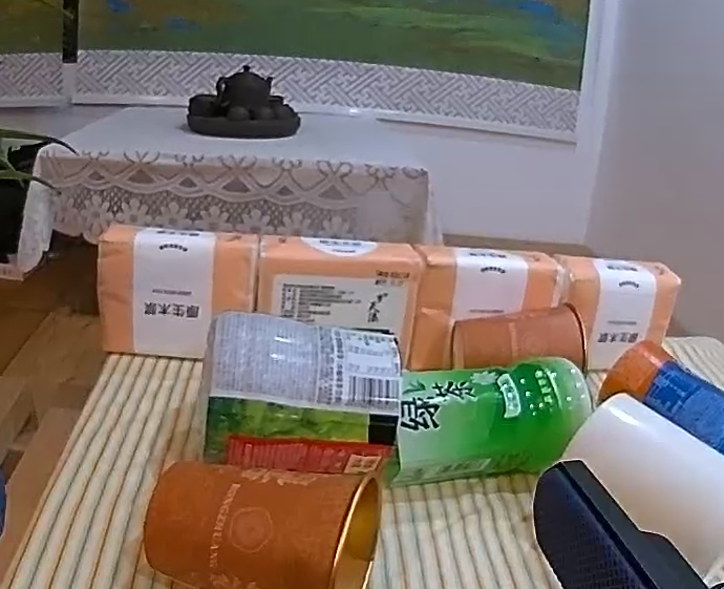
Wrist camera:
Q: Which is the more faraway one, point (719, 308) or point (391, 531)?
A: point (719, 308)
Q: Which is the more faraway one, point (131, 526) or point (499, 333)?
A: point (499, 333)
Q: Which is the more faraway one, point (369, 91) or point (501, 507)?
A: point (369, 91)
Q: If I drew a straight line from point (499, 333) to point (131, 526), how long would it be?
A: about 26.2 cm
